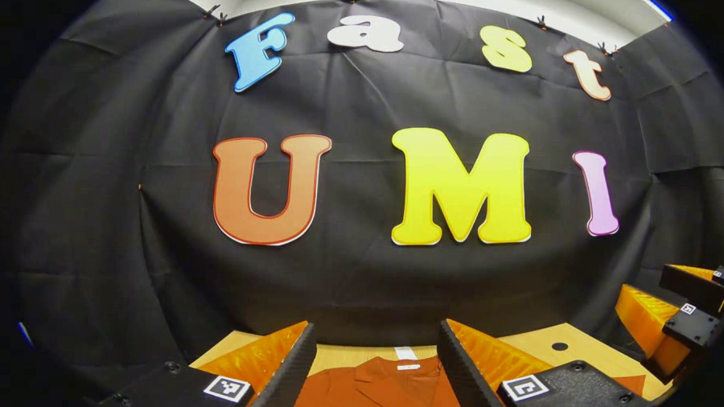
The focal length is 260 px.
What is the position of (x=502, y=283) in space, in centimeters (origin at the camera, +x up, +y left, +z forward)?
(-20.8, -32.4, 50.6)

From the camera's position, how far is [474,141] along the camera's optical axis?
1.743 ft

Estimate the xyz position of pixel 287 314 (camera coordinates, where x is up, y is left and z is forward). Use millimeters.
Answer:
(-303, 186, 553)

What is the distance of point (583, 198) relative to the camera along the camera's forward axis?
46.6 centimetres

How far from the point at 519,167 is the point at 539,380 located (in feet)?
1.900

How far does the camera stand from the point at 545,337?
42.3 cm

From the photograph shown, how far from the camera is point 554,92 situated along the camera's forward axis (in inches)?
20.03

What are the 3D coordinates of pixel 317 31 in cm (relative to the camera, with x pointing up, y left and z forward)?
(53.7, 13.3, 55.0)

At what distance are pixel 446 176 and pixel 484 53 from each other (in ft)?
1.431

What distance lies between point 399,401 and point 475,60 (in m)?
0.870

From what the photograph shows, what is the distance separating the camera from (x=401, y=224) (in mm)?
533

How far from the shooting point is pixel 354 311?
54.4cm

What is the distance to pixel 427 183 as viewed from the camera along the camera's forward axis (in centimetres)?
52.9

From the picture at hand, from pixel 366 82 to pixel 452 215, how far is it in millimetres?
401

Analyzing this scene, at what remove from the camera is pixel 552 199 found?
48.5cm

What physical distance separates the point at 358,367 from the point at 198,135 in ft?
2.266

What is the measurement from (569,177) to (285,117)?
708mm

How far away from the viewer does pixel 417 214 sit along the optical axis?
52.8 cm
